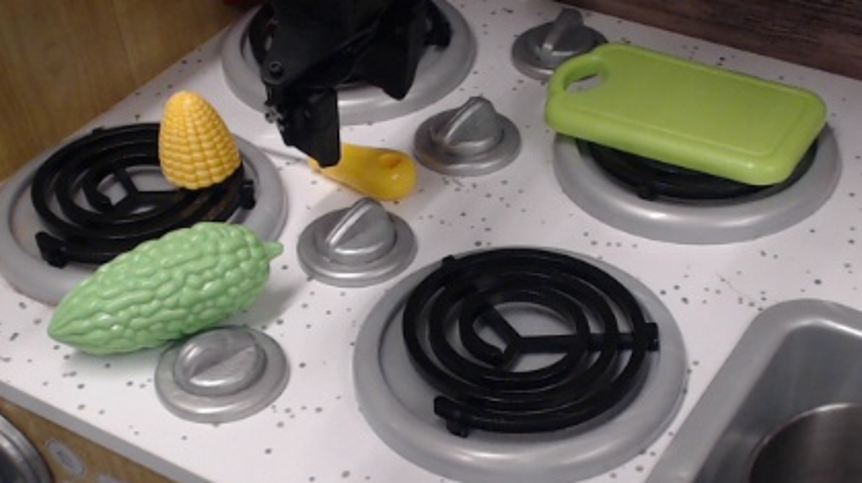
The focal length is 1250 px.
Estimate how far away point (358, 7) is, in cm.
50.5
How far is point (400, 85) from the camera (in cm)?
58.6
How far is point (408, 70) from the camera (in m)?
0.573
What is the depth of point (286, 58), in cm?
50.6
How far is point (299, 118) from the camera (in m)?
0.525
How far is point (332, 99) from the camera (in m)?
0.521
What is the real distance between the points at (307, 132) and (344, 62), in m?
0.035
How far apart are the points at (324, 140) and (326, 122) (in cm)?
1.0
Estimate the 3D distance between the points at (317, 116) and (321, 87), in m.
0.014
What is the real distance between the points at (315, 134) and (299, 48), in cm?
3.7
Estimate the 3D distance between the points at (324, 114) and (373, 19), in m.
0.044
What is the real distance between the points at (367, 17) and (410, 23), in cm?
3.6
